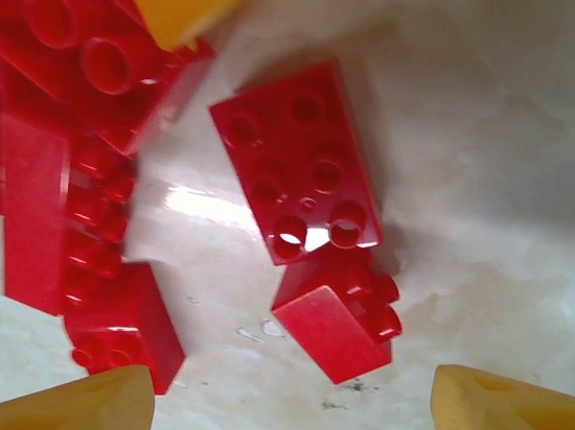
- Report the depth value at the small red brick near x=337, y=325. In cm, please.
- 10.8 cm
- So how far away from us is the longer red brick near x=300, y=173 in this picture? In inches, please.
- 4.0 in
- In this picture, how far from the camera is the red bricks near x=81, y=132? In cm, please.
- 10.4 cm
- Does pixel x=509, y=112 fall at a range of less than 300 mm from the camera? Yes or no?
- yes
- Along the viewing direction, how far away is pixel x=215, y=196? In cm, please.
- 13.4 cm
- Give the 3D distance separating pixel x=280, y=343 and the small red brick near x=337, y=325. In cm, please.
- 5.5 cm
